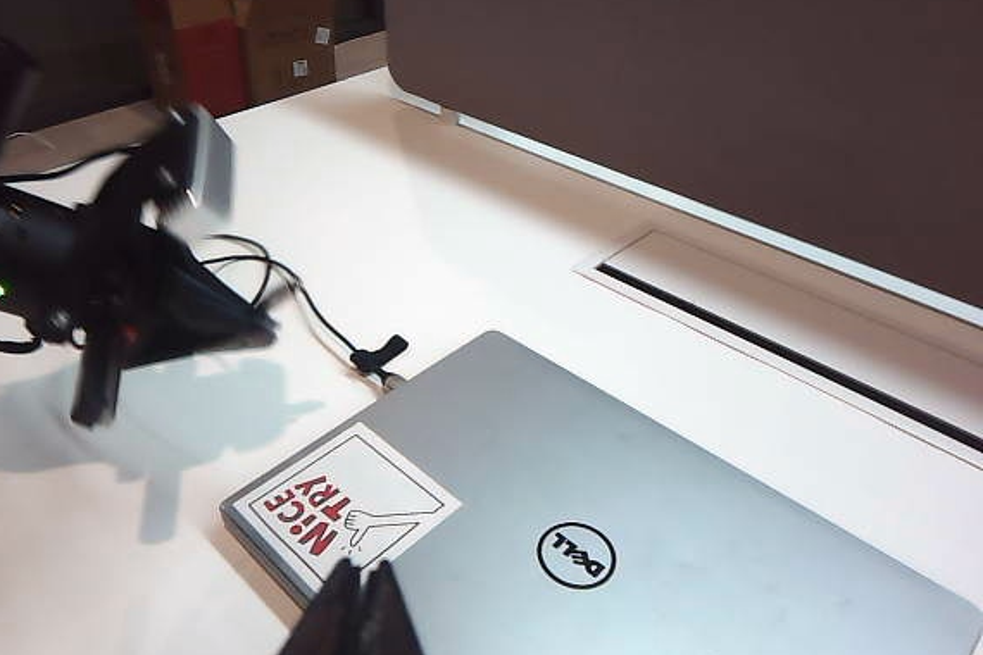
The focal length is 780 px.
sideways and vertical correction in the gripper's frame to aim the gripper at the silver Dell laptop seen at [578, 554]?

7.6 cm to the right, 25.0 cm down

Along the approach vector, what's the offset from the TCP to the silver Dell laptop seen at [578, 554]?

about 21.6 cm

